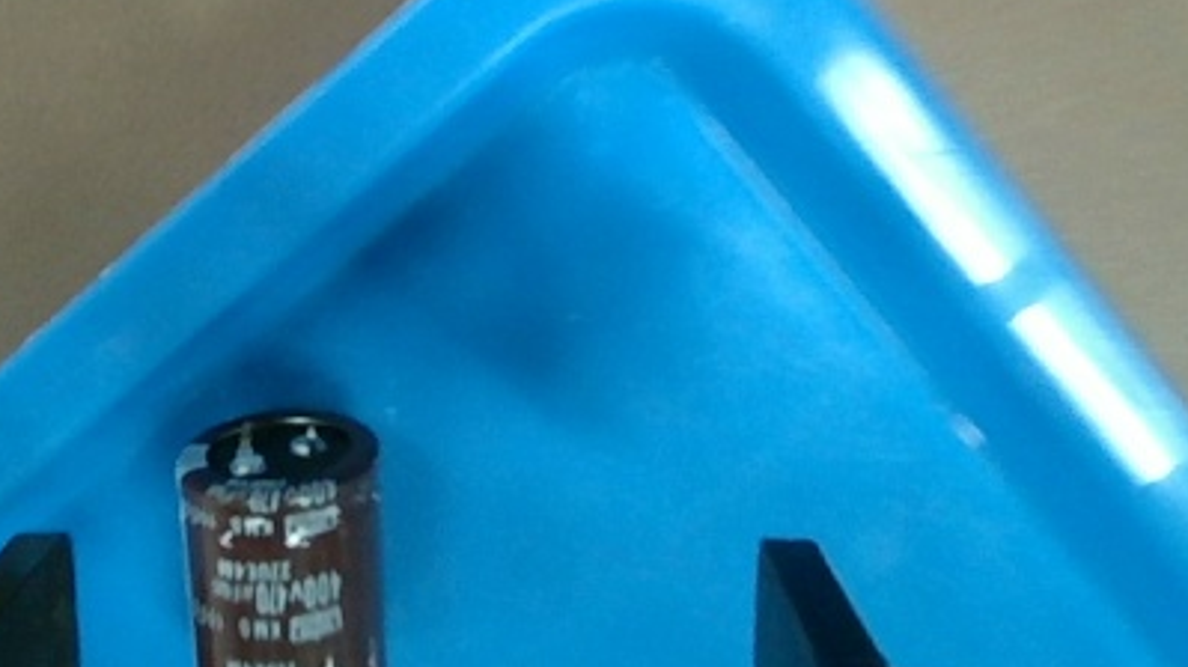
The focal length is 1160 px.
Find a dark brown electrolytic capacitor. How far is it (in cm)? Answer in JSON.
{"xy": [278, 486], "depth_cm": 15.4}
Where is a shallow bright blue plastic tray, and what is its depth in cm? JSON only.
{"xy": [668, 284], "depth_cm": 18.1}
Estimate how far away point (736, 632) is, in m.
0.20
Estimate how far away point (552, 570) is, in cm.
19.2
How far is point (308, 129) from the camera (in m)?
0.15
